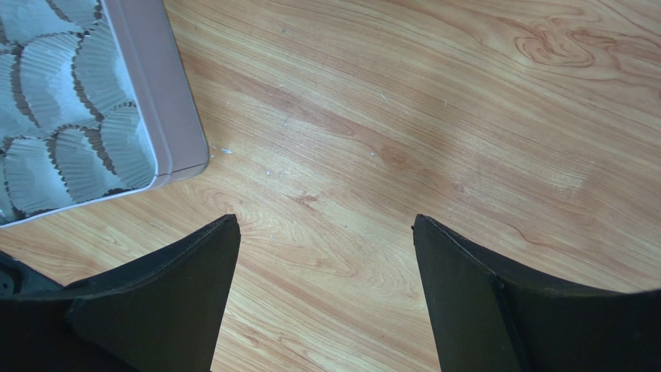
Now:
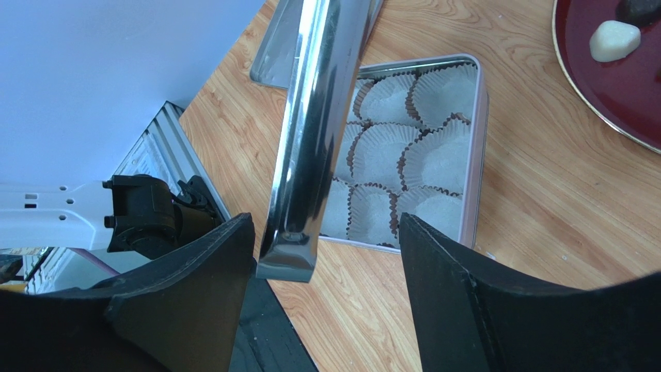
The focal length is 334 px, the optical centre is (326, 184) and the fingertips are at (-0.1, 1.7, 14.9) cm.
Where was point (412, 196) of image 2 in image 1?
[118, 121]
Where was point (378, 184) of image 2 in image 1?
[68, 125]
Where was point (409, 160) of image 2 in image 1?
[88, 80]
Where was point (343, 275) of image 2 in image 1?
[112, 234]
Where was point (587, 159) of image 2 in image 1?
[267, 4]
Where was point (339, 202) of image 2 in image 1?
[44, 165]
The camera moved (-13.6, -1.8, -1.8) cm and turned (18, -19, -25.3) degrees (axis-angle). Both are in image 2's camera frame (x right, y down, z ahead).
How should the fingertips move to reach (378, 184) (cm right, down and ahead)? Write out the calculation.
Match in image 1: (68, 125)
Lens distortion: small
Corrected for the turn = (68, 125) rotated by (-18, 19, 25.3) degrees = (235, 166)
Shift in x = 235 - 378 = -143 px
Pixels from centre = 235 - 326 = -91 px
Depth = (focal length * move right - pixels from centre * move ahead) / shift = (334 * (-13.6) - (-91) * (-1.8)) / (-143) = (-4542.4 - 163.8) / (-143) = -4706.2 / (-143) = 32.9 cm
Right of the camera = (x - centre x) * depth / focal length = (378 - 326) * 32.9 / 334 = 5.1 cm
Down from the camera = (y - centre y) * depth / focal length = (184 - 184) * 32.9 / 334 = 0.0 cm
From the fingertips = (right, down, depth) - fingertips = (5.1, 0.0, 32.9) - (-0.1, 1.7, 14.9) = (5.2, -1.7, 18.0) cm
Between the fingers? no
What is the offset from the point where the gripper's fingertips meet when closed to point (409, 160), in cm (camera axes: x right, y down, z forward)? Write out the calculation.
Match in image 1: (88, 80)
Lens distortion: small
Corrected for the turn = (88, 80) rotated by (-18, 19, 25.3) degrees = (266, 141)
Shift in x = 266 - 409 = -143 px
Pixels from centre = 266 - 326 = -60 px
Depth = (focal length * move right - pixels from centre * move ahead) / shift = (334 * (-13.6) - (-60) * (-1.8)) / (-143) = (-4542.4 - 108) / (-143) = -4650.4 / (-143) = 32.5 cm
Right of the camera = (x - centre x) * depth / focal length = (409 - 326) * 32.5 / 334 = 8.1 cm
Down from the camera = (y - centre y) * depth / focal length = (160 - 184) * 32.5 / 334 = -2.3 cm
From the fingertips = (right, down, depth) - fingertips = (8.1, -2.3, 32.5) - (-0.1, 1.7, 14.9) = (8.2, -4.0, 17.6) cm
Between the fingers? no
